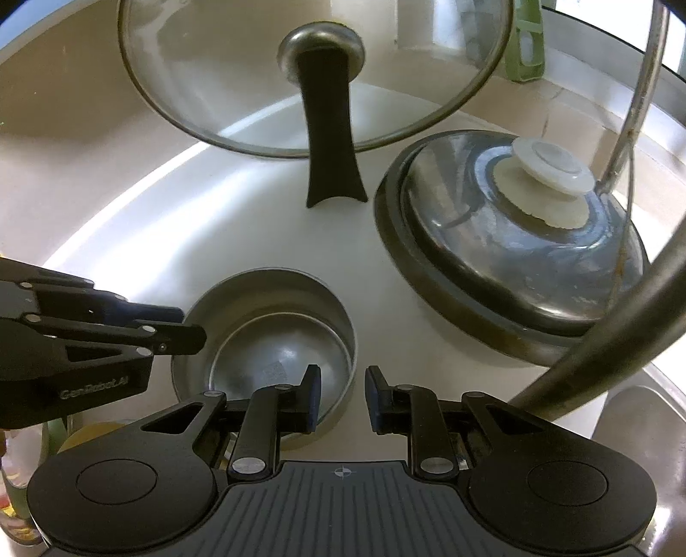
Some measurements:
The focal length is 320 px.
point x=519, y=124 z-depth: 26 cm
point x=270, y=280 z-depth: 19 cm
point x=591, y=116 z-depth: 20 cm
point x=553, y=248 z-depth: 13 cm
point x=405, y=291 z-depth: 24 cm
point x=372, y=142 z-depth: 34 cm
point x=358, y=246 z-depth: 27 cm
